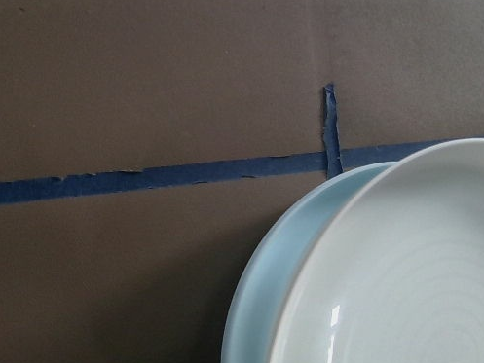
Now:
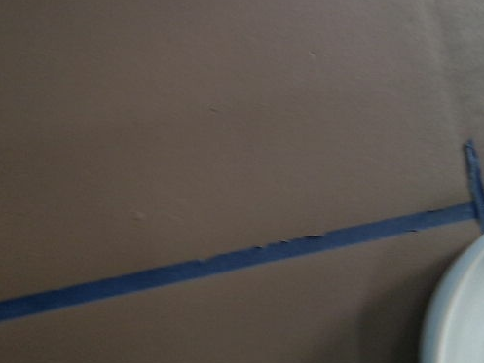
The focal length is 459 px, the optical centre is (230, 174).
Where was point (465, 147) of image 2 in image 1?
[325, 91]
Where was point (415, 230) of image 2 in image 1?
[252, 177]
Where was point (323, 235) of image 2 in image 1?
[141, 170]
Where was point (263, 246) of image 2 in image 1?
[63, 175]
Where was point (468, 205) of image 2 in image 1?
[318, 155]
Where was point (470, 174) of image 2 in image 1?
[326, 123]
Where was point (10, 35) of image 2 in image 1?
out of view
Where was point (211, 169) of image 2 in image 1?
[8, 75]
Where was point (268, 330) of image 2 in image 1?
[56, 275]
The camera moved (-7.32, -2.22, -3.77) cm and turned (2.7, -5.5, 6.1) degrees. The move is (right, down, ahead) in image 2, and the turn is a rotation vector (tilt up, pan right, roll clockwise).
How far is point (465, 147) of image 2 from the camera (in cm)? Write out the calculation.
Same point in image 1: (325, 91)
Lens distortion: small
With the camera's turn undone = (325, 91) rotated by (-2.7, 5.5, -6.1) degrees = (363, 99)
Shift in x = 363 - 465 = -102 px
Pixels from centre = 363 - 230 = 133 px
Depth = (focal length × move right - pixels from centre × move ahead) / shift = (459 × (-7.32) - 133 × (-3.77)) / (-102) = (-3359.88 - (-501.41)) / (-102) = -2858.47 / (-102) = 28.0 cm
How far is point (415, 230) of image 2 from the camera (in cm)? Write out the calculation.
Same point in image 1: (252, 177)
Lens distortion: small
With the camera's turn undone = (252, 177) rotated by (-2.7, 5.5, -6.1) degrees = (298, 194)
Shift in x = 298 - 415 = -117 px
Pixels from centre = 298 - 230 = 68 px
Depth = (focal length × move right - pixels from centre × move ahead) / shift = (459 × (-7.32) - 68 × (-3.77)) / (-117) = (-3359.88 - (-256.36)) / (-117) = -3103.52 / (-117) = 26.5 cm
